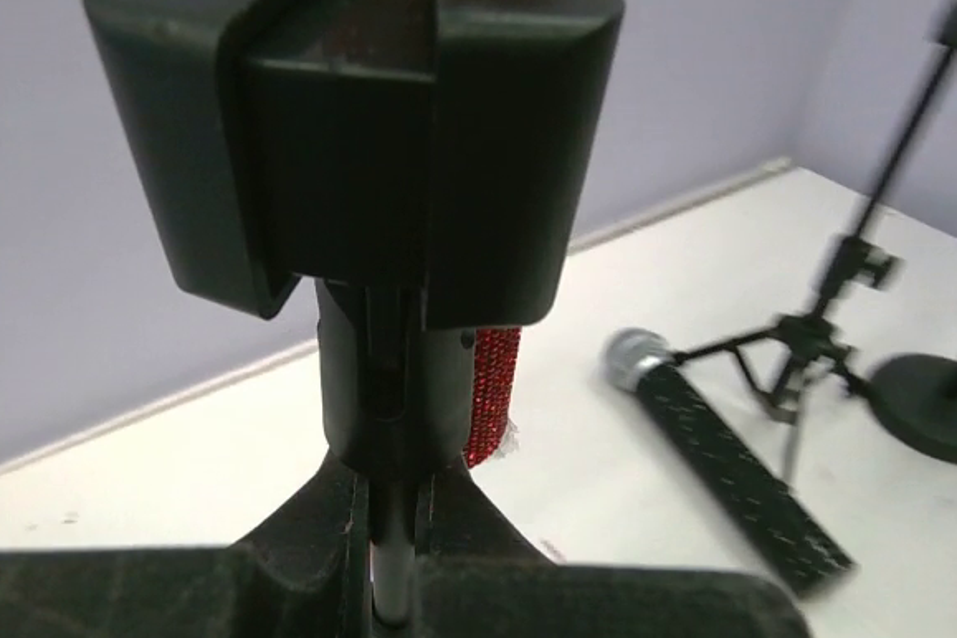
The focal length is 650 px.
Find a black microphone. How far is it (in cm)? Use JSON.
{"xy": [756, 499], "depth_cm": 41.6}
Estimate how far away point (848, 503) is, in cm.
45.1
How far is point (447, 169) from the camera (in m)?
0.060
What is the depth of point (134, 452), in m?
0.492
